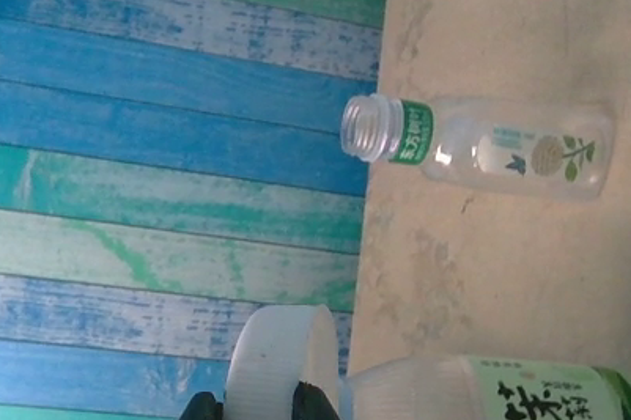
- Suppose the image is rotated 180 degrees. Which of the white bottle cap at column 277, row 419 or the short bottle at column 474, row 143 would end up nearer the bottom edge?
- The short bottle.
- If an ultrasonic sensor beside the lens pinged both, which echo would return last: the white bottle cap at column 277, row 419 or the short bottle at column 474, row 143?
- The short bottle.
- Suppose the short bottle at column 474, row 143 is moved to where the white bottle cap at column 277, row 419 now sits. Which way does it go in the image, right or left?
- Left.
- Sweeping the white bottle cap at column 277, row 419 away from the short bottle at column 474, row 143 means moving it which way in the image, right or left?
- Left.
